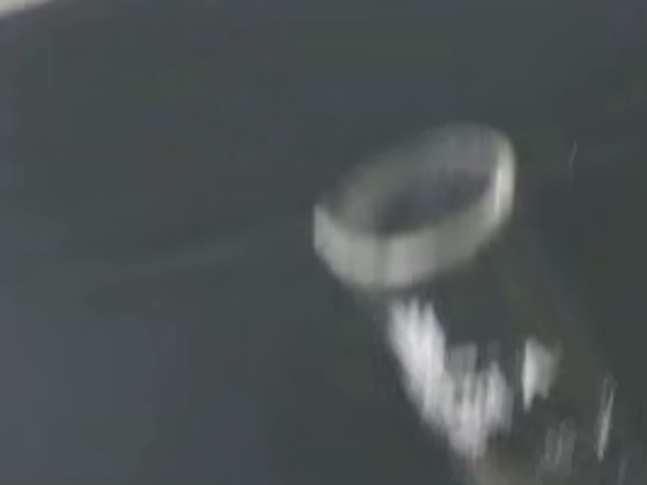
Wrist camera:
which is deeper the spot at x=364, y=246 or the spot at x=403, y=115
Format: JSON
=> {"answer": "spot at x=403, y=115"}
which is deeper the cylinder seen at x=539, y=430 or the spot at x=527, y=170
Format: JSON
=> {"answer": "spot at x=527, y=170"}
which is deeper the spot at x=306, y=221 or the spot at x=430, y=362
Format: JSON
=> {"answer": "spot at x=306, y=221"}
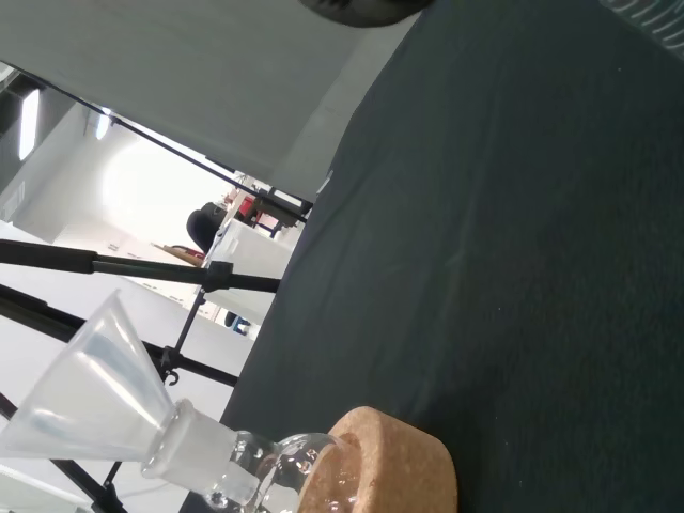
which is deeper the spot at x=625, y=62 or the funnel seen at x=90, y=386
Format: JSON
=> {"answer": "spot at x=625, y=62"}
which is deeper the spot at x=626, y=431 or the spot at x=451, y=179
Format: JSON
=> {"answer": "spot at x=451, y=179"}
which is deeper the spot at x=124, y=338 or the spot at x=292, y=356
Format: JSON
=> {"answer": "spot at x=292, y=356"}
